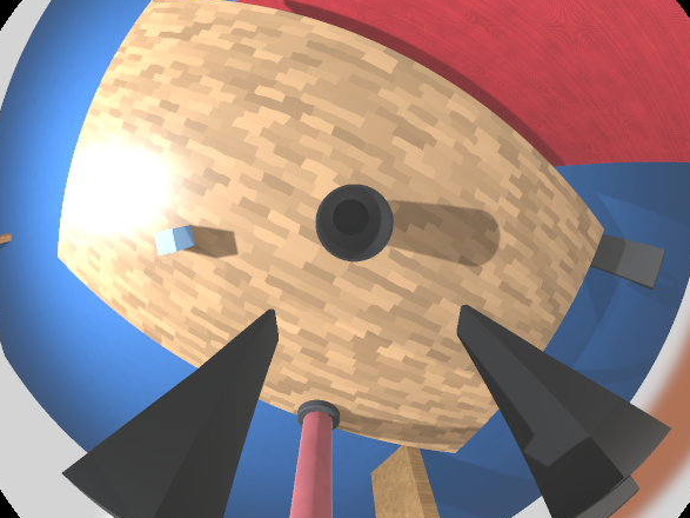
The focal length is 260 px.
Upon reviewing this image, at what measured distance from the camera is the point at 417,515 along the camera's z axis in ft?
2.70

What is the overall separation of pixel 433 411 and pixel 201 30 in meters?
0.93

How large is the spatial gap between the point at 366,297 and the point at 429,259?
122mm

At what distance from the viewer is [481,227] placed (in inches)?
15.75

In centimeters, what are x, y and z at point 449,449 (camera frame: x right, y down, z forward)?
(27.9, 51.0, 52.8)

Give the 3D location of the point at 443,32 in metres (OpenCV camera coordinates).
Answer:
(0.232, -0.539, 0.420)

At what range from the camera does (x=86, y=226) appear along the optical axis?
382 mm

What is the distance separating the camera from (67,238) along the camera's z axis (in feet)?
1.26

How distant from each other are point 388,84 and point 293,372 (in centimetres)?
53.3

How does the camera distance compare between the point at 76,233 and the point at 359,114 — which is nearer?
the point at 359,114

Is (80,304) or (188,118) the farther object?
(80,304)

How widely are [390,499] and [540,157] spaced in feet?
5.79

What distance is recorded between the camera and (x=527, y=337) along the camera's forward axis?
1.487 feet

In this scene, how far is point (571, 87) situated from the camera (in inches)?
12.72

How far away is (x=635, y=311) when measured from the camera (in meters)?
1.21

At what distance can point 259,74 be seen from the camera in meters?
0.34

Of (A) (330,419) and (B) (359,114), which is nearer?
(B) (359,114)
